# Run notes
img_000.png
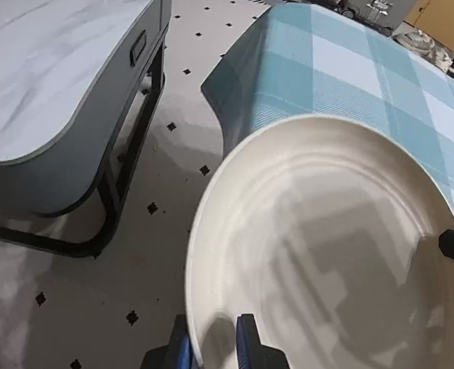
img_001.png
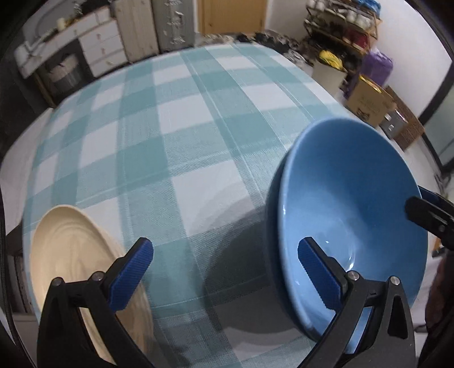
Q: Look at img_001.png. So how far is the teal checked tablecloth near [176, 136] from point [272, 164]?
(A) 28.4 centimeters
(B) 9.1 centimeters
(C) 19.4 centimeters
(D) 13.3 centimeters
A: (D)
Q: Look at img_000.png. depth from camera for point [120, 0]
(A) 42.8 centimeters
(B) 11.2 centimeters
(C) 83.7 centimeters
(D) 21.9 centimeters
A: (A)
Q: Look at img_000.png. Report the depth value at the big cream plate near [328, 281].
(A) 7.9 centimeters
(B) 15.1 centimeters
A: (B)
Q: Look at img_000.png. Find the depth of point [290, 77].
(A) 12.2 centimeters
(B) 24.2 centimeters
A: (B)
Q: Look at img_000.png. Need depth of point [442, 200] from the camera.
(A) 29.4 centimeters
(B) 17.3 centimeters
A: (B)
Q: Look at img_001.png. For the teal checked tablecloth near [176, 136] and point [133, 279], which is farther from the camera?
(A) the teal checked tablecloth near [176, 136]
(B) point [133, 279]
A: (A)
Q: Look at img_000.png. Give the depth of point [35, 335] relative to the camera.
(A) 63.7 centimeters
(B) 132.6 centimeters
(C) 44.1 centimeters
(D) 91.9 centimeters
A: (C)
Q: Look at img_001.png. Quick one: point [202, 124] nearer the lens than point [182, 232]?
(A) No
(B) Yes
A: (A)
